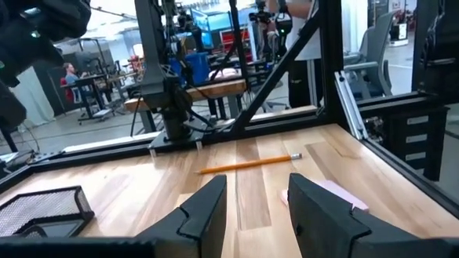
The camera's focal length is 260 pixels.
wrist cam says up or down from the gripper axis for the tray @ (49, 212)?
down
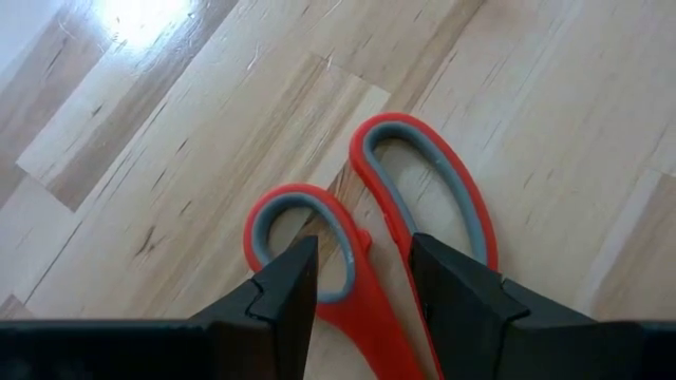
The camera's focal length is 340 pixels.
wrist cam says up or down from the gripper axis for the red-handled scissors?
down
